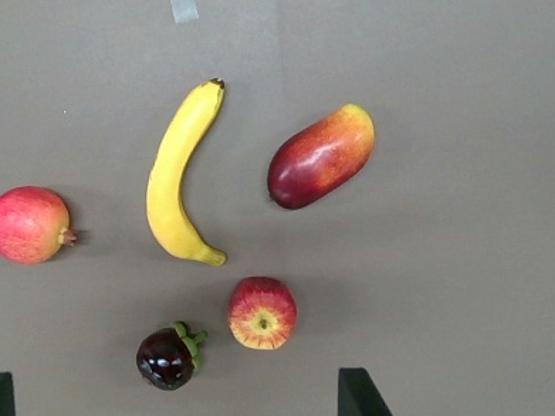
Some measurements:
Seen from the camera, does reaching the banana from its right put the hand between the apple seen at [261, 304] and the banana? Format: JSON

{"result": "yes"}

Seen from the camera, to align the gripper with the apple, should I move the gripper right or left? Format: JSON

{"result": "right"}

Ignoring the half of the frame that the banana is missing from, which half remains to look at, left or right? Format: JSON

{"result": "left"}

